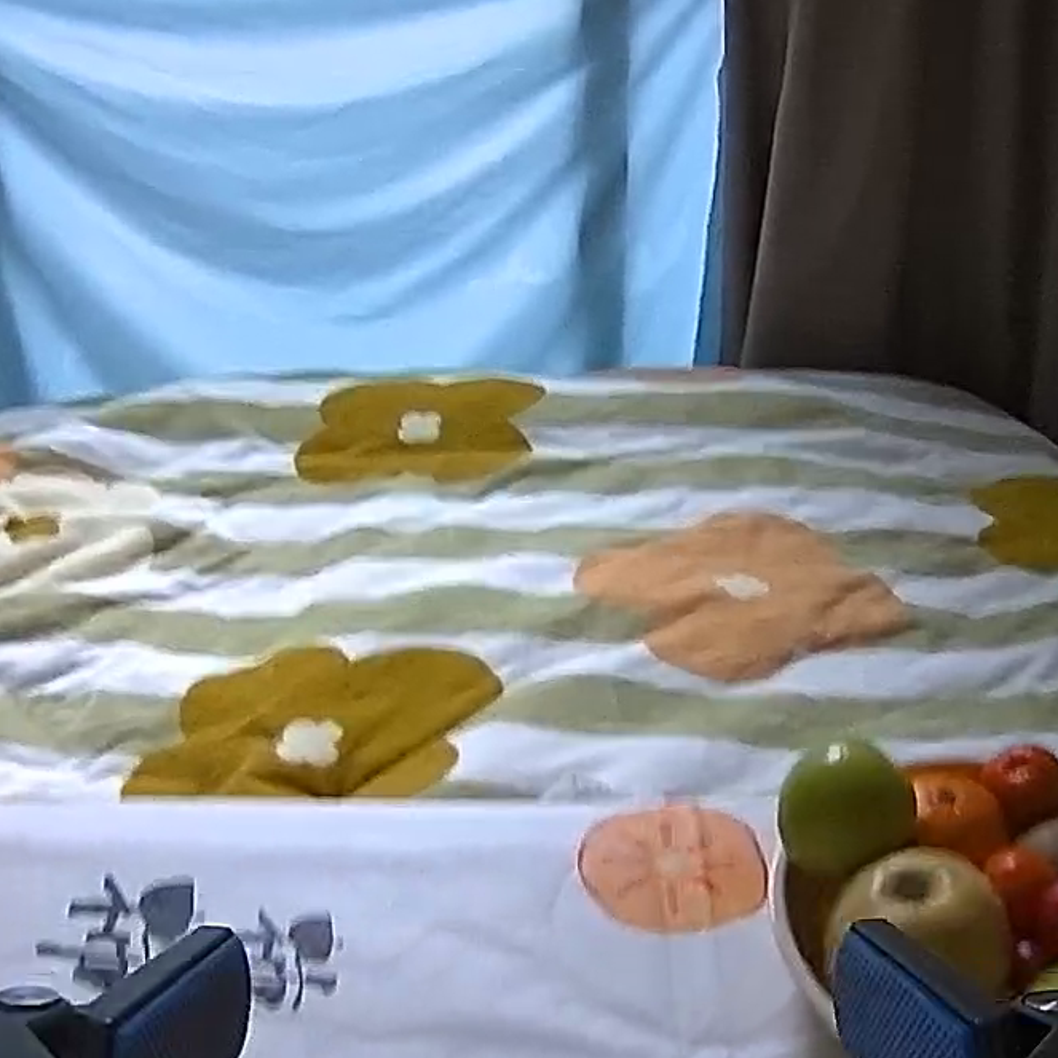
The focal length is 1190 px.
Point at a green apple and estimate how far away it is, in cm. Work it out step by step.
Pixel: (849, 805)
Edges: (780, 835), (906, 776)
Size in the image = sqrt((906 - 780)^2 + (835 - 776)^2) = 139 px
Real size: about 5.4 cm
Depth = focal length * real size / size in the image = 1190 * 5.4 / 139 = 46.2 cm
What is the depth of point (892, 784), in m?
0.45
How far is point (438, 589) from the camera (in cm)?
105.6
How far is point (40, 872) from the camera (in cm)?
50.3
